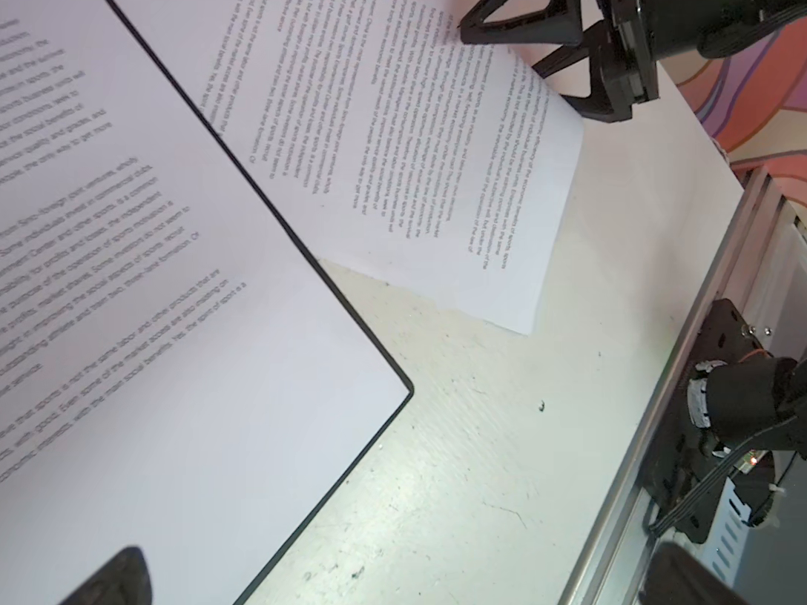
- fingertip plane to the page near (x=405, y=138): 0.28 metres
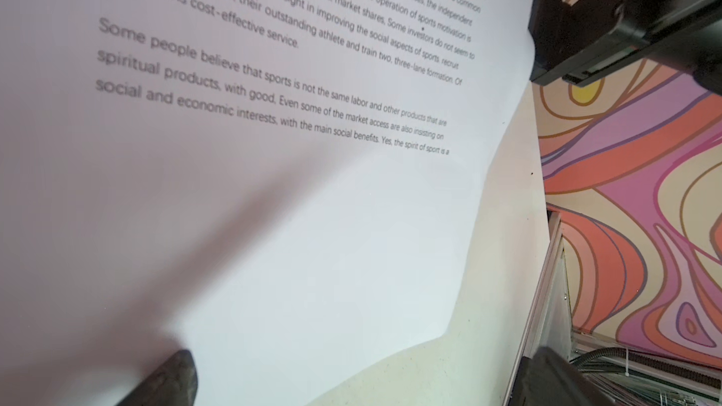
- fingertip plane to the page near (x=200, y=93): 0.03 metres
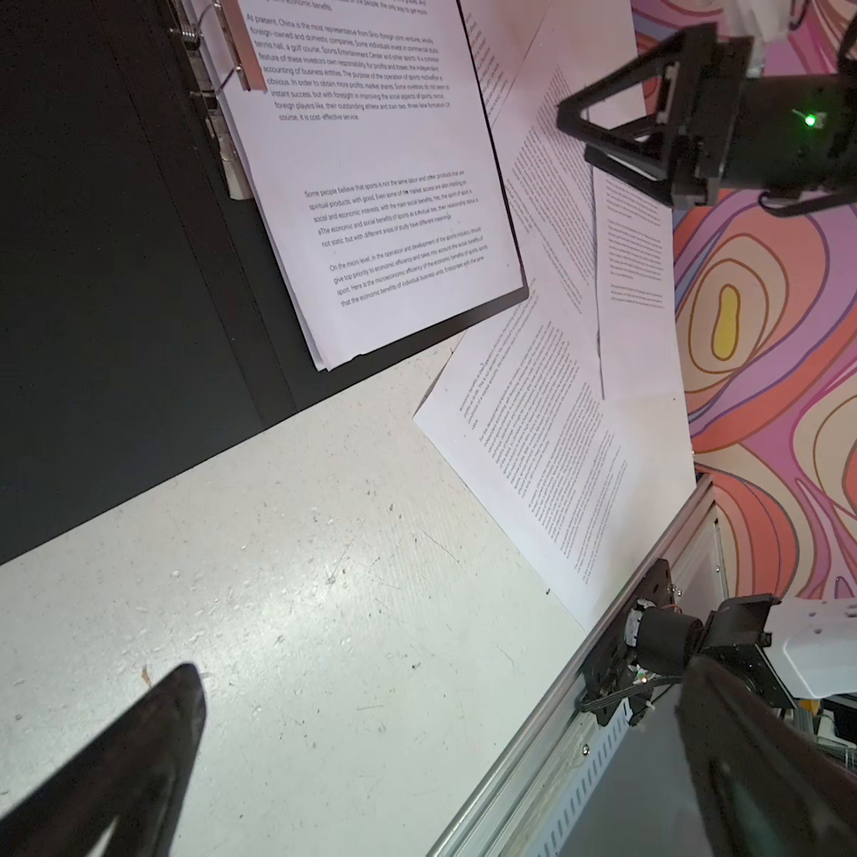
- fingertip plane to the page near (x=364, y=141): 0.28 metres
